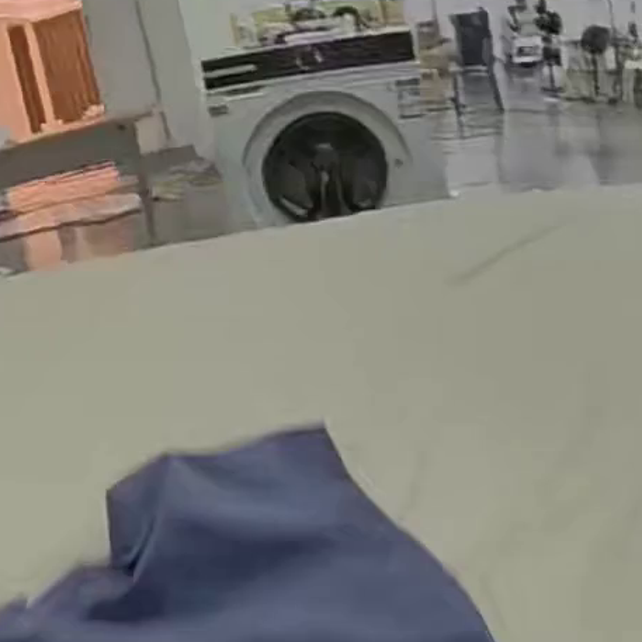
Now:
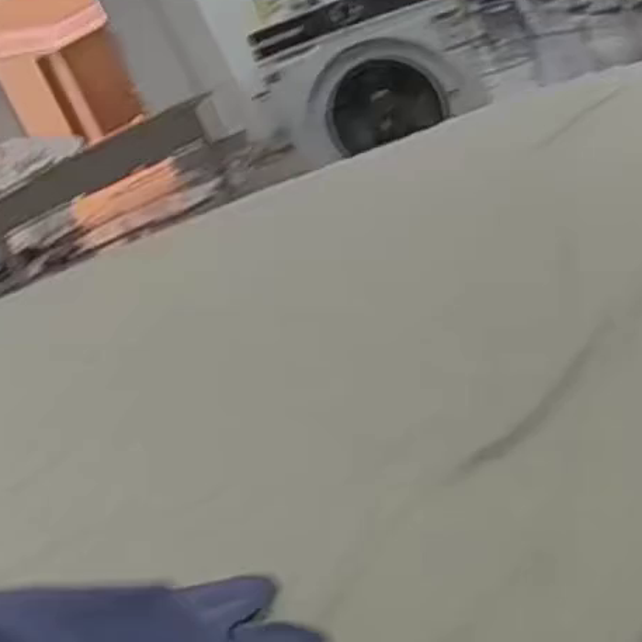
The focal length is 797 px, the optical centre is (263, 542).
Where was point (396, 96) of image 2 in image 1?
[341, 152]
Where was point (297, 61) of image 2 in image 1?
[245, 98]
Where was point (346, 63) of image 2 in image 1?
[295, 111]
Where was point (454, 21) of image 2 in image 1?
[419, 88]
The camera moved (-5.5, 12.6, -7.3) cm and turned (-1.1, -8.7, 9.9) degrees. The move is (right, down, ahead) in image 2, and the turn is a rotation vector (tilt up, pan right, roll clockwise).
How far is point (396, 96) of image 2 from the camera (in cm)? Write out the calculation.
Match in image 1: (341, 152)
Lens distortion: too large to triangulate
Depth: about 209.8 cm
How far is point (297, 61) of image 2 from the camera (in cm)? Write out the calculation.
Match in image 1: (245, 98)
Lens distortion: too large to triangulate
Depth: about 201.0 cm
